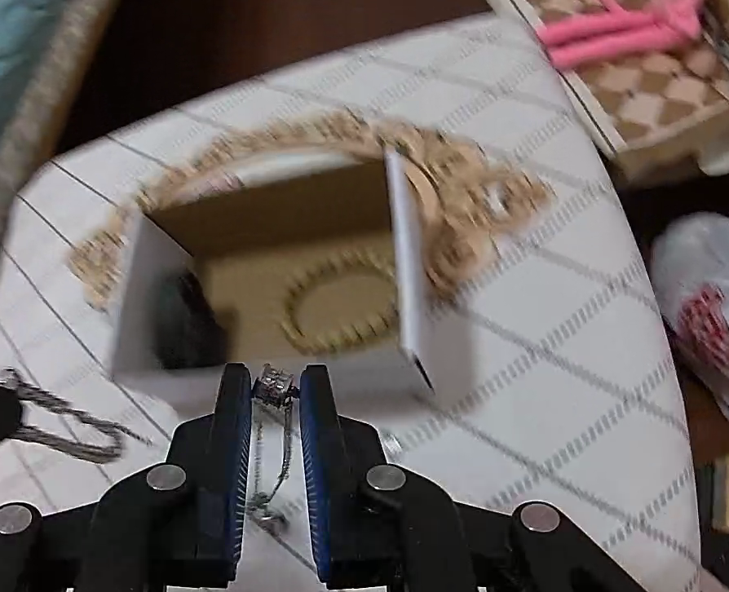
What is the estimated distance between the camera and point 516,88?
359 millimetres

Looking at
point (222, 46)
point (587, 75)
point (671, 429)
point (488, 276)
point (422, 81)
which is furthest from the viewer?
point (222, 46)

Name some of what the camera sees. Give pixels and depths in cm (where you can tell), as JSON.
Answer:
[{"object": "bead charm", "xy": [274, 384]}, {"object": "box", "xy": [413, 284], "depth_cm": 24.1}]

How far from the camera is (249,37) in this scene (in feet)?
4.06

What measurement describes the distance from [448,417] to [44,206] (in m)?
0.47

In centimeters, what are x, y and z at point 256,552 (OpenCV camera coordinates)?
(-5.8, 15.6, 27.1)

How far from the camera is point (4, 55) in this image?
56.7 centimetres

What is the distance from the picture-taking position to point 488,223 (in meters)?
0.32

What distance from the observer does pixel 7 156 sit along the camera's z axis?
58.0 centimetres

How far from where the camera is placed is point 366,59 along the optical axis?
418mm

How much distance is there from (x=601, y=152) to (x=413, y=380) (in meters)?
0.49

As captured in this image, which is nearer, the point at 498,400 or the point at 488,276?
the point at 498,400

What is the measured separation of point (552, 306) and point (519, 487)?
0.347 feet

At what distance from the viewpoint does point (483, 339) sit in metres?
0.29

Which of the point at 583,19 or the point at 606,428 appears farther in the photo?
the point at 583,19

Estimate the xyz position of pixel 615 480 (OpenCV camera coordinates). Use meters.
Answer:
(0.140, 0.101, 0.237)

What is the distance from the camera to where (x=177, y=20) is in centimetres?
140.8

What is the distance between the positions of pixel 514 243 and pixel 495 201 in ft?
0.11
